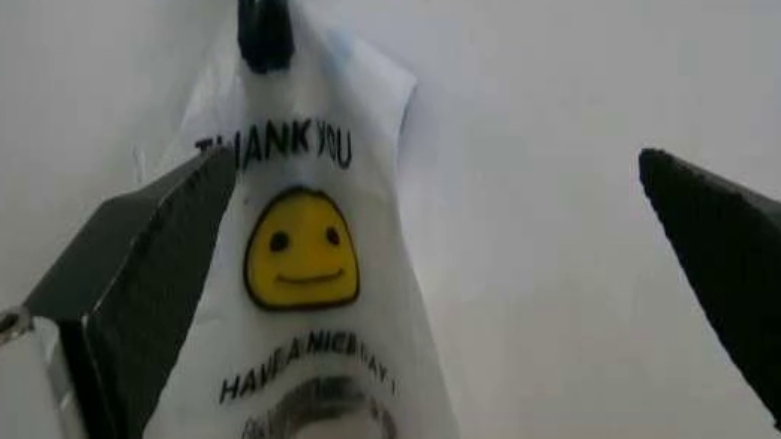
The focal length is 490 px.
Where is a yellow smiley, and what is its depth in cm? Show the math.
Pixel: (302, 267)
Endpoints: (244, 256), (351, 242)
Apparent size = √((351 - 244)² + (256 - 242)²) = 108 px
True size ≈ 9.1 cm
Distance = focal length · true size / apparent size = 490 · 9.1 / 108 = 41.3 cm
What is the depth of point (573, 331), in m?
0.412
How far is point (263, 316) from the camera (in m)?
0.422
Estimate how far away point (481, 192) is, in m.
0.405
